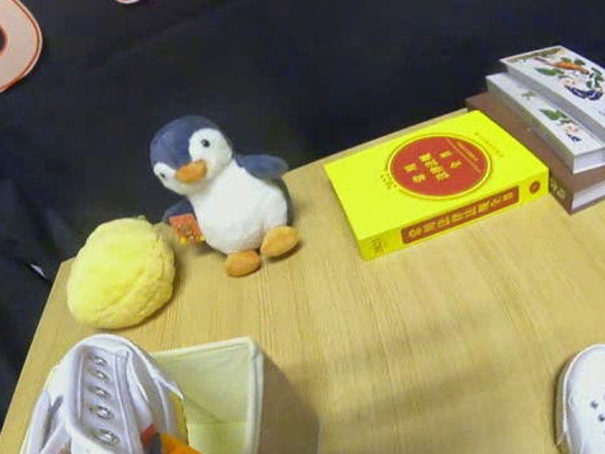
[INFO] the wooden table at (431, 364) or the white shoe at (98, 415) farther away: The wooden table
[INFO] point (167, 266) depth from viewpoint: 515 mm
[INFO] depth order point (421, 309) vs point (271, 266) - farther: Point (271, 266)
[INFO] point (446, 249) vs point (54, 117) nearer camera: Point (446, 249)
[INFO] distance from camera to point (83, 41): 556 mm
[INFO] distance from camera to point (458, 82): 653 mm
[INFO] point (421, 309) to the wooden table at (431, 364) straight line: 69 mm
